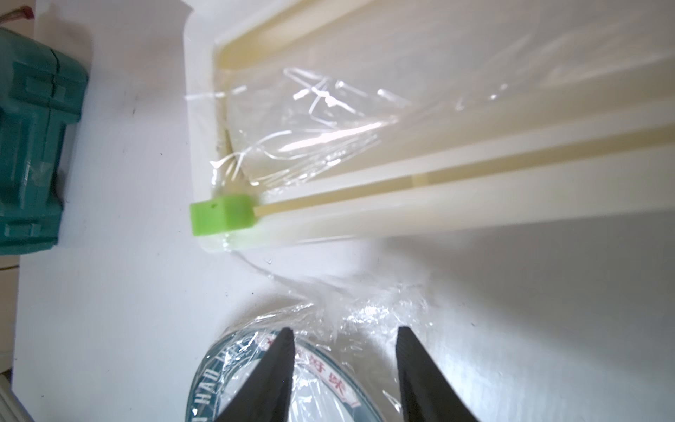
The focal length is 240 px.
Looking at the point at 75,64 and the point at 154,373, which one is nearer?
the point at 154,373

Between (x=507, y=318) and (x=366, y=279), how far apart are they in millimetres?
69

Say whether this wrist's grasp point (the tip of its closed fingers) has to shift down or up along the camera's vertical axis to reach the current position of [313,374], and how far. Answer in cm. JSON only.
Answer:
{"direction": "down", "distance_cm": 5.0}

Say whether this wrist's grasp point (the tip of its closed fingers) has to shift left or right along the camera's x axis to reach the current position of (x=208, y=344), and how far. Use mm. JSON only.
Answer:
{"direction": "left", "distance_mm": 107}

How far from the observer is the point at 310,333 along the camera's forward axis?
0.154 metres

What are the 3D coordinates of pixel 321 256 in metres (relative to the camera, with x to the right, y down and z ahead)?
(-0.012, 0.029, 0.148)

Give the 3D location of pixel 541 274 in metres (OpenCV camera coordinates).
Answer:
(0.090, 0.028, 0.106)

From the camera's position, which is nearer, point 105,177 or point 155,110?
point 155,110

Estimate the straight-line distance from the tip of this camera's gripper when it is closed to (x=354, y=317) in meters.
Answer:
0.049

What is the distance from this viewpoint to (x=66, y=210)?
0.290m

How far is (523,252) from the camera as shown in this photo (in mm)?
109

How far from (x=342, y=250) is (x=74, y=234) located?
34.7 cm

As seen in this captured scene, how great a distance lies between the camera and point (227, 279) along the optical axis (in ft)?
0.591

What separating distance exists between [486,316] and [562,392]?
0.127 ft

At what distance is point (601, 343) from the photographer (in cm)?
9.8

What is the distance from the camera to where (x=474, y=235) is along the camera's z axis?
117 millimetres

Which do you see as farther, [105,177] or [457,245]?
[105,177]

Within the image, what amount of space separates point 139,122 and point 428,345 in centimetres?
30.0

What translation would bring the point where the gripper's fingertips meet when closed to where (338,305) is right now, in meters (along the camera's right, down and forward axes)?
(-0.002, 0.006, 0.051)

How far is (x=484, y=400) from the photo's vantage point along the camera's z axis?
11.5 centimetres

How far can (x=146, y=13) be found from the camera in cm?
22.5

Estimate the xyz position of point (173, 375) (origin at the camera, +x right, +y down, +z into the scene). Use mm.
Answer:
(-146, 136, 206)

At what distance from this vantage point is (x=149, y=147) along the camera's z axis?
0.726 feet

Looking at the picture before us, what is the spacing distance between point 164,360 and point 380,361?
0.201 metres

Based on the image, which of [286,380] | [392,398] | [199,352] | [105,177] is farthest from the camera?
[105,177]

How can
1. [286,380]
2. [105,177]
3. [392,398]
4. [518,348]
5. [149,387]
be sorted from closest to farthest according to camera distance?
[286,380], [518,348], [392,398], [149,387], [105,177]

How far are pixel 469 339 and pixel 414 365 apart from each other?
62mm
